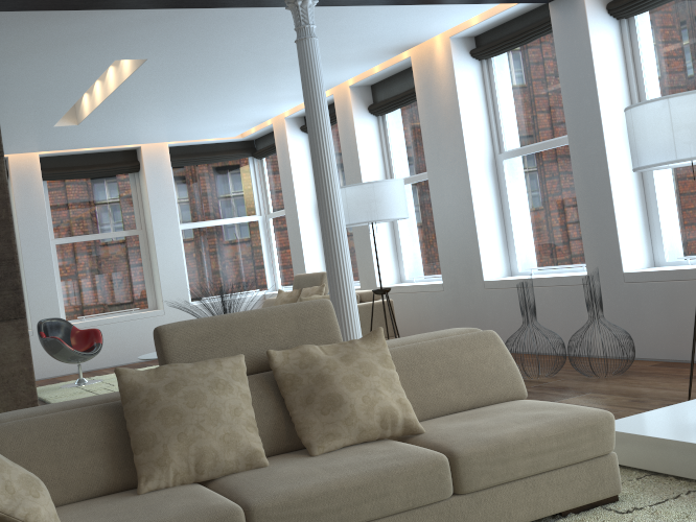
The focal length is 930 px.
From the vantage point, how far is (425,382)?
155 inches

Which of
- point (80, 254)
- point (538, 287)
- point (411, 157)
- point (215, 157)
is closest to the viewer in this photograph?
point (538, 287)

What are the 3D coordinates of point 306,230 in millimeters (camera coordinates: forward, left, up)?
(12317, 552, 411)

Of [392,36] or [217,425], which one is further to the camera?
[392,36]

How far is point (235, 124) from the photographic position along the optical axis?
12191 mm

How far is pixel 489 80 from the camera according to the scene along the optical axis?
8.94m

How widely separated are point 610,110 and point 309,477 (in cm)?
503

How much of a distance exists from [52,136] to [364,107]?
12.3 ft

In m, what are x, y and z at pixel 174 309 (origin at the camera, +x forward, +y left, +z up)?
(12.98, 2.46, -0.69)

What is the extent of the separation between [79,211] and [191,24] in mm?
6494

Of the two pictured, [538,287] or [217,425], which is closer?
[217,425]

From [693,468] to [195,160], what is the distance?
1055 centimetres

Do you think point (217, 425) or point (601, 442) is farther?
point (601, 442)

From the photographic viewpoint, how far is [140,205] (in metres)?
13.2

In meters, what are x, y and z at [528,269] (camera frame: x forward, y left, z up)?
(8.69, -1.66, -0.08)

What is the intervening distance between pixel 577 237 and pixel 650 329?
1302 mm

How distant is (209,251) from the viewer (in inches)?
536

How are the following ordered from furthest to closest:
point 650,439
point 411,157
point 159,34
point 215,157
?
point 215,157
point 411,157
point 159,34
point 650,439

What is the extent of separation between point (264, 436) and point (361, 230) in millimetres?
7331

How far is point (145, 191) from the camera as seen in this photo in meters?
13.0

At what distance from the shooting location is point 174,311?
12977mm

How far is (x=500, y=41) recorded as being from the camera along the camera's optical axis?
27.9 feet

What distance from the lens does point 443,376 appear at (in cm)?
400
